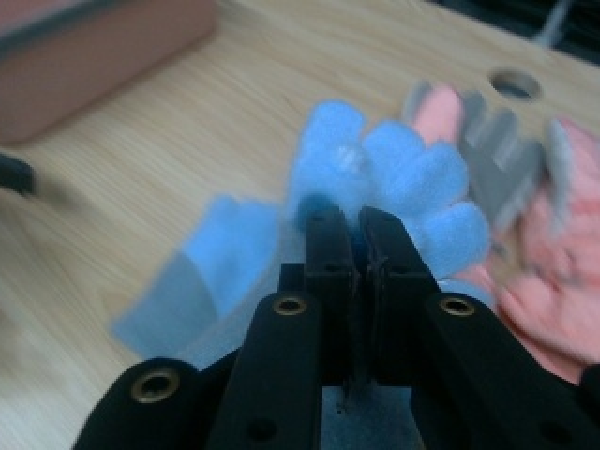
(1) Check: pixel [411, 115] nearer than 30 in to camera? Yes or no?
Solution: Yes.
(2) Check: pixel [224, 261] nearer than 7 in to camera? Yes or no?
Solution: No.
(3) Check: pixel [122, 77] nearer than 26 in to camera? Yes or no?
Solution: Yes.
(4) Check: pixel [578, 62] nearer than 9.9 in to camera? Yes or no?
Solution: No.
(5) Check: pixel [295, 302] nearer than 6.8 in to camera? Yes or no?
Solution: Yes.
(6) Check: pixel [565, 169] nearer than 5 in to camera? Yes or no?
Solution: No.
